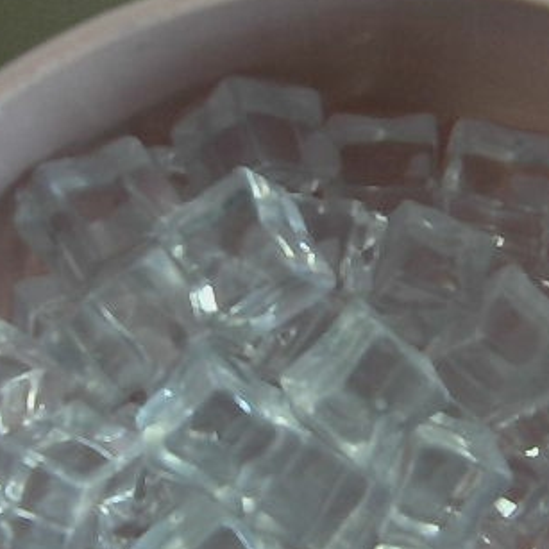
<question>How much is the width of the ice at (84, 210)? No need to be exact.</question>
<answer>29 millimeters</answer>
